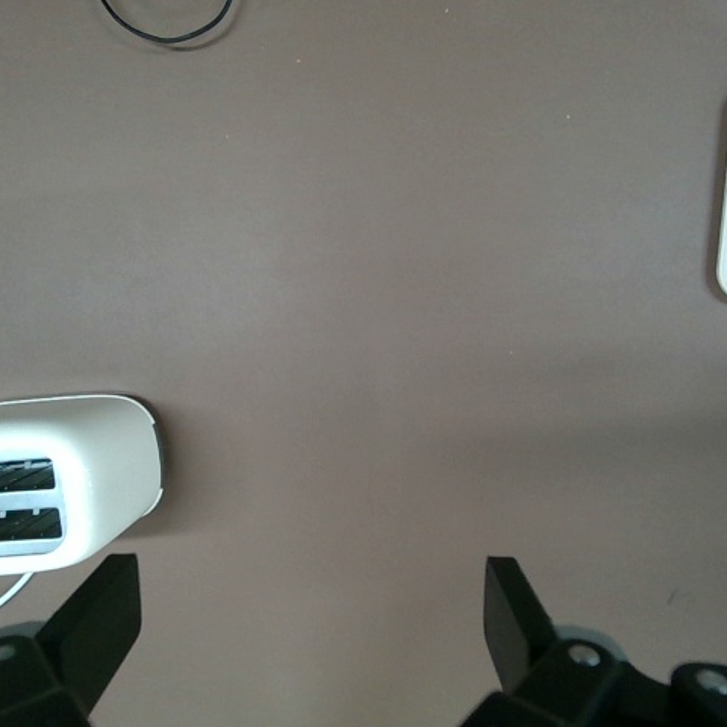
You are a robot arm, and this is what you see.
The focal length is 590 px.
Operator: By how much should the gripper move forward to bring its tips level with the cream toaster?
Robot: About 0.337 m
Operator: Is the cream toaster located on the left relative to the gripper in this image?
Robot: Yep
